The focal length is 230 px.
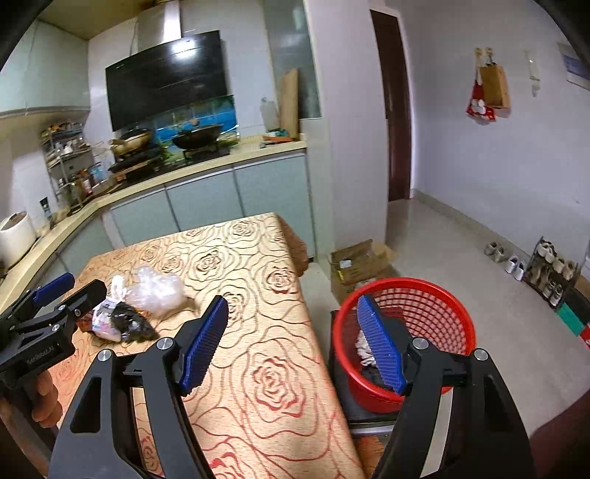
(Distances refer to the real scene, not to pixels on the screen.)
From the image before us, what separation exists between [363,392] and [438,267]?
129.7 cm

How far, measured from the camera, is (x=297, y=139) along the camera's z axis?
1113 millimetres

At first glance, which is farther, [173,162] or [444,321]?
[173,162]

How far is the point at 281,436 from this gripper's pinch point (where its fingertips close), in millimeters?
157

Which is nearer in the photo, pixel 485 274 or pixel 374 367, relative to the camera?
pixel 374 367

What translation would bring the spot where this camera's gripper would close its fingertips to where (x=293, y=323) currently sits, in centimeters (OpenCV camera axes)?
(-0.1, 7.2, 16.1)

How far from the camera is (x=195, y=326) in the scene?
86 millimetres

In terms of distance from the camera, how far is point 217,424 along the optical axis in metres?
0.172

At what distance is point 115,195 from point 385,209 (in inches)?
55.64

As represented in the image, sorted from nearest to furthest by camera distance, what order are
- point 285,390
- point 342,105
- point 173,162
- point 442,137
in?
1. point 285,390
2. point 342,105
3. point 173,162
4. point 442,137

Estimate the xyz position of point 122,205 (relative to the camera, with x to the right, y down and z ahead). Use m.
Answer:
(-0.886, -0.191, 0.930)

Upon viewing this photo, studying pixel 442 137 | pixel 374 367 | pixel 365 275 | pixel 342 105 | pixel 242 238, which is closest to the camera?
pixel 374 367

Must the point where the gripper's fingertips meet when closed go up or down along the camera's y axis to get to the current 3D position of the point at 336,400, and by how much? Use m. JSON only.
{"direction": "down", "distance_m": 0.128}

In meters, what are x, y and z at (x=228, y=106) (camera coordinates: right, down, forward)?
(-0.448, -0.940, 1.330)

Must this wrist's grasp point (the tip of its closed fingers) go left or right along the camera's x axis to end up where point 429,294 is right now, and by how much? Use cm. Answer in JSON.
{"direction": "right", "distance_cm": 21.8}

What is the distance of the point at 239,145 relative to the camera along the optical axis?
4.306 feet

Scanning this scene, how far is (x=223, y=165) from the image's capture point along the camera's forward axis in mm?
1031

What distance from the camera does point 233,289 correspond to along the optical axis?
0.364 m

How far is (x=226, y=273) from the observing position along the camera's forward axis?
15.86 inches

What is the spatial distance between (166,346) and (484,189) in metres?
2.077

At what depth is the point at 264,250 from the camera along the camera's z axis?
0.453 metres

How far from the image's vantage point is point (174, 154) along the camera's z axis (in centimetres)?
137.4

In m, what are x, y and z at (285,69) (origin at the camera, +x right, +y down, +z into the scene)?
(-0.047, -1.022, 1.063)

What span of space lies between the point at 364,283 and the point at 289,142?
83.4cm

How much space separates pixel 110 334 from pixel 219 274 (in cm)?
23.4

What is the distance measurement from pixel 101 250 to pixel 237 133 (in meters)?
1.163

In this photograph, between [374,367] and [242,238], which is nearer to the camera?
[374,367]
